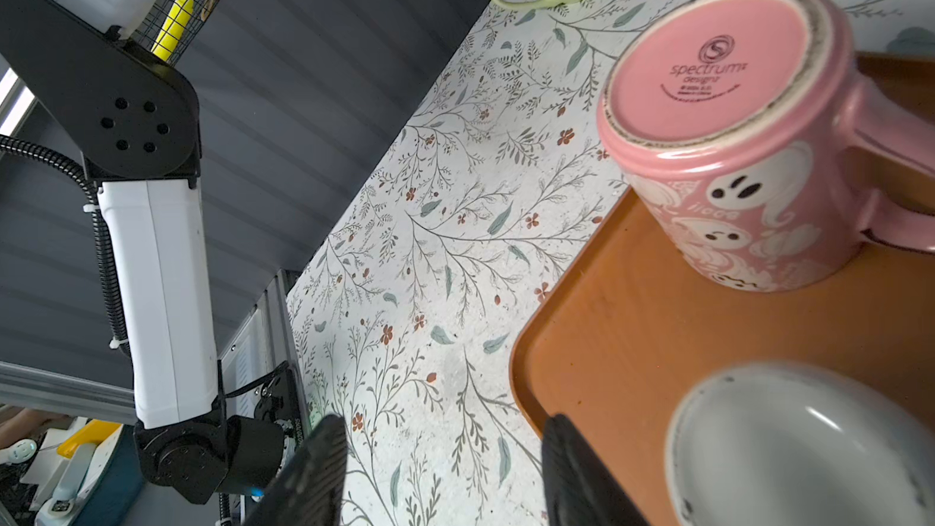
### Which way should I slide the picture under the crop box to centre the tray seen at <698, 341>, right or left?
Left.

### Seen from the camera, would moving rightward make the gripper's sideways miss of the upside-down pink ghost mug seen at <729, 137> worse?
No.

### Pushed sideways the long way to the frame's border, which border does the tray seen at <698, 341> hit, right or left?
Left.

